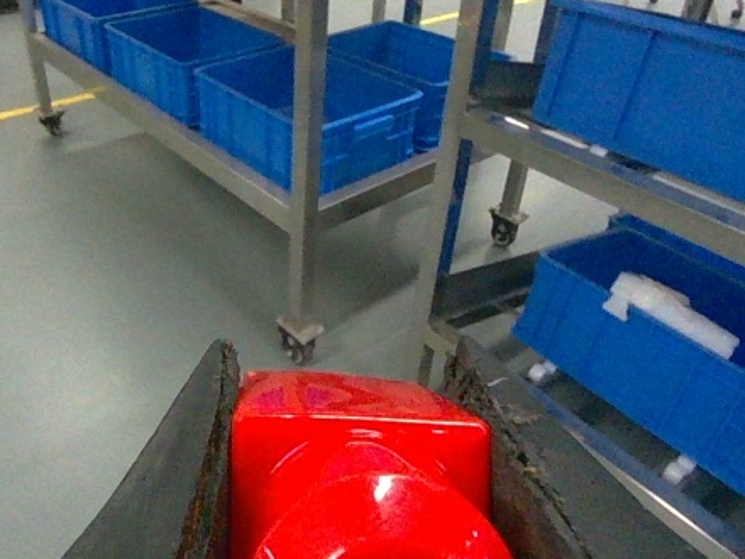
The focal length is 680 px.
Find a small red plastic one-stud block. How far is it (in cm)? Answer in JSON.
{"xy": [359, 493], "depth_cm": 7.0}
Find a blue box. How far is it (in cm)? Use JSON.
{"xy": [701, 100], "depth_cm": 80.5}
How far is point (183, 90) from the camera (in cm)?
161.9
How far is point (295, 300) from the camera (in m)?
1.428
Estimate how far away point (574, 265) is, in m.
1.220
